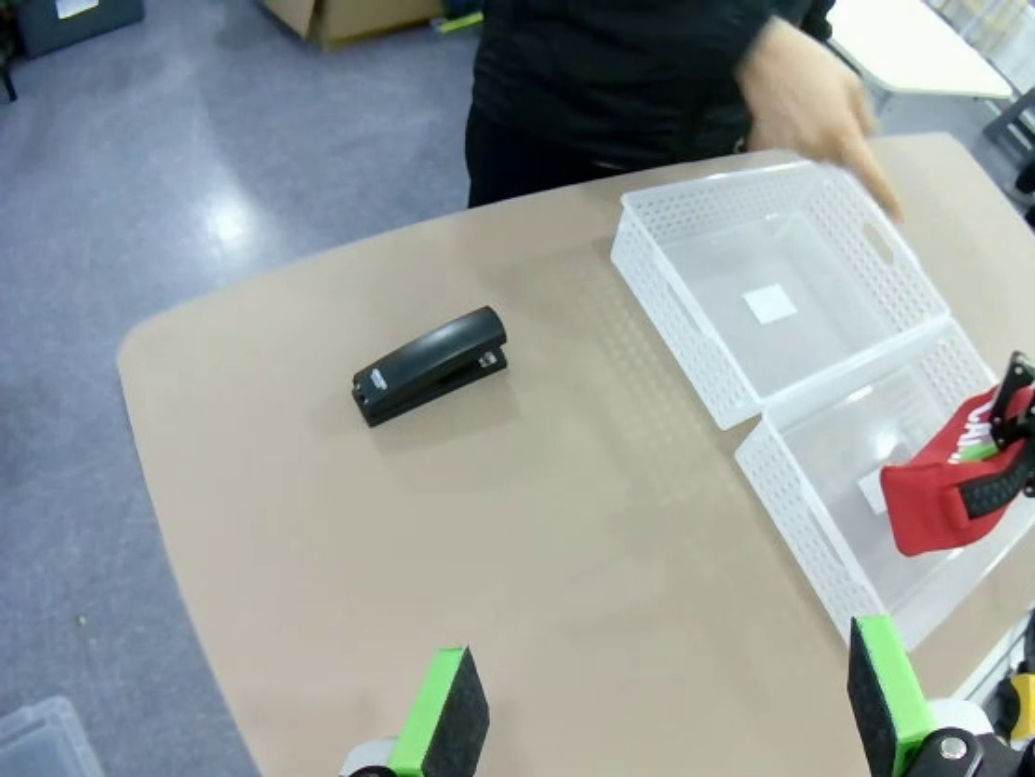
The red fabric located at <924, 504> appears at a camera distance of 45.9cm.
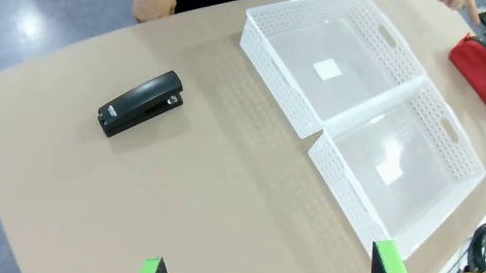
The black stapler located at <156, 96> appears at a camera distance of 46.7cm.
